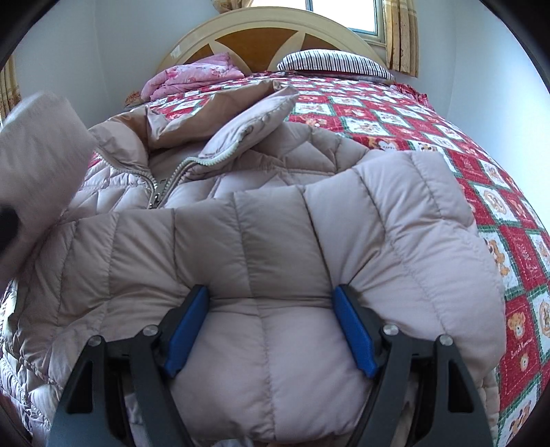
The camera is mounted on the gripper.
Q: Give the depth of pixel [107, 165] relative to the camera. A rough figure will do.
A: 19 centimetres.
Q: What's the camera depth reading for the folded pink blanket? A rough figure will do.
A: 74 centimetres.
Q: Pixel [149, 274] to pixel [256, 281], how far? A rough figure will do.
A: 5 centimetres.
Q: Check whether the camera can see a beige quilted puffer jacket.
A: Yes.
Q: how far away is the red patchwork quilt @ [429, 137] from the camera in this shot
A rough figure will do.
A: 26 centimetres.
